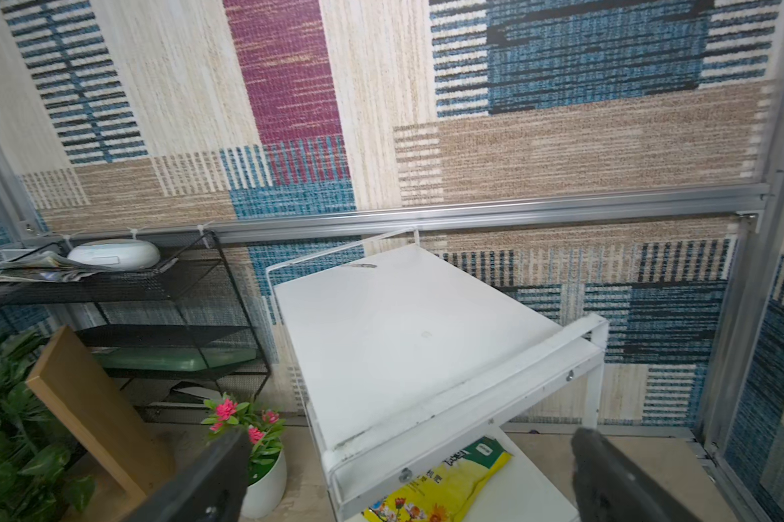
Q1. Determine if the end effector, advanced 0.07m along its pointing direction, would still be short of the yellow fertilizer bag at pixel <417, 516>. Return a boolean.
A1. true

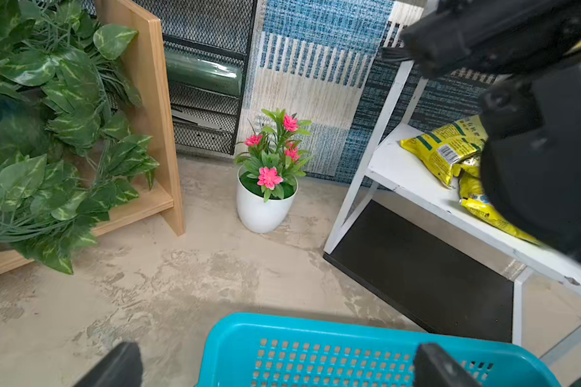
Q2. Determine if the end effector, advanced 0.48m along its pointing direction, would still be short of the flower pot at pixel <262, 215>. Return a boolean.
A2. false

